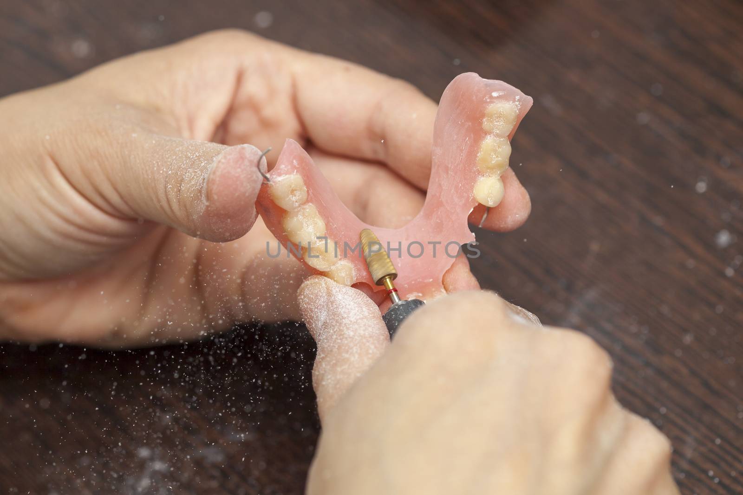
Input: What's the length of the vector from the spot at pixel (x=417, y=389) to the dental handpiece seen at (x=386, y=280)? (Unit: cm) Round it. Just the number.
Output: 5
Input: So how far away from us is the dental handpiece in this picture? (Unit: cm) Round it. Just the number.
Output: 24
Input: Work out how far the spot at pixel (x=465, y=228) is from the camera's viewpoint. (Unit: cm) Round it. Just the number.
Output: 26
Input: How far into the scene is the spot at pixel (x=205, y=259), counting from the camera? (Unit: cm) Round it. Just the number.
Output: 26
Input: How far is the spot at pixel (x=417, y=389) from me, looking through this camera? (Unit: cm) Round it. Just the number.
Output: 19
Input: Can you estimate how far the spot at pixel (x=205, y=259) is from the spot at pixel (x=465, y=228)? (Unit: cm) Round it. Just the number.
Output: 7
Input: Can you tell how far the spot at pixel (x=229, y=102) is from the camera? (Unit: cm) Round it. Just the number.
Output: 34
